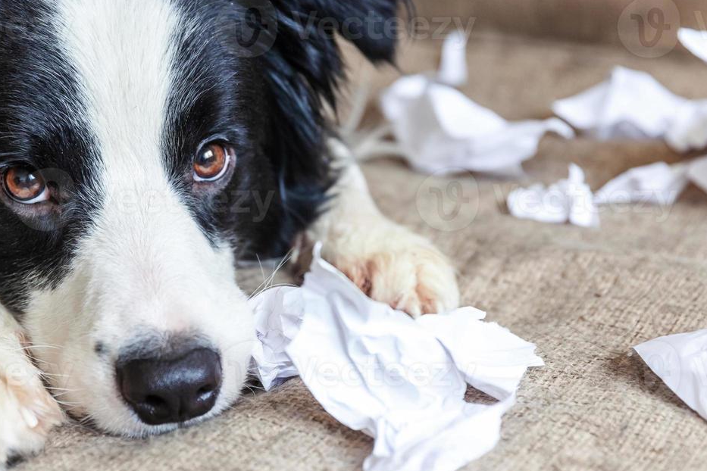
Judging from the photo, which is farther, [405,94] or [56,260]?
[405,94]

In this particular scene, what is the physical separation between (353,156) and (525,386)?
43.3 inches

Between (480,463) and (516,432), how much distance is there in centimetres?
10

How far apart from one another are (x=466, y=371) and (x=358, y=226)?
1.98 ft

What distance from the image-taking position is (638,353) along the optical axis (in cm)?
171

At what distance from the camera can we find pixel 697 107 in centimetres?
270

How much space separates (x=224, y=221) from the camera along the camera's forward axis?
1935 millimetres

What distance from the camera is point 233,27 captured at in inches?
77.5

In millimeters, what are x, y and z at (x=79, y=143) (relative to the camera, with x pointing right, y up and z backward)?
(-467, 157, -1735)

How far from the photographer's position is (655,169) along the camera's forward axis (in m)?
2.52

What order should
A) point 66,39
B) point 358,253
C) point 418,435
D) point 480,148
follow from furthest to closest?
1. point 480,148
2. point 358,253
3. point 66,39
4. point 418,435

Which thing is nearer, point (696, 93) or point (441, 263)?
point (441, 263)

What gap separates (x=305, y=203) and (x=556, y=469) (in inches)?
37.7

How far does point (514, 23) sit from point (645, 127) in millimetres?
757

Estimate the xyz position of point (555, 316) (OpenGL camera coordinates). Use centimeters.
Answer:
(36, -15, -189)

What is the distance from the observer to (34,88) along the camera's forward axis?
1.73 m

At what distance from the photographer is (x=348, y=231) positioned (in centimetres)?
215

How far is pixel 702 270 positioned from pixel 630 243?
0.75 feet

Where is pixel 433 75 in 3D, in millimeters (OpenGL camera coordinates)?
(241, 483, -3110)

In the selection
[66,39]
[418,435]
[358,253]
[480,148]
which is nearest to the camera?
[418,435]

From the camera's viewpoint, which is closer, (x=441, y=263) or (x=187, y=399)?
(x=187, y=399)

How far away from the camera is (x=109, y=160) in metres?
1.75

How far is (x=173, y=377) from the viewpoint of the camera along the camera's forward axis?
5.00ft
